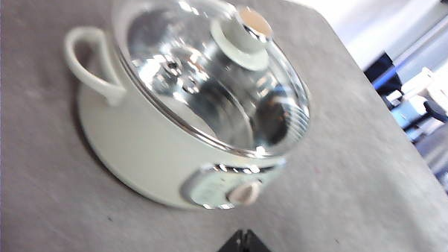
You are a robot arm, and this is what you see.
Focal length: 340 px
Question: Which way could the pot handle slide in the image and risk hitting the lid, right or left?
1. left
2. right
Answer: 2

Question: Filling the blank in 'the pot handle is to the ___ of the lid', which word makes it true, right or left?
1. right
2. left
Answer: 2

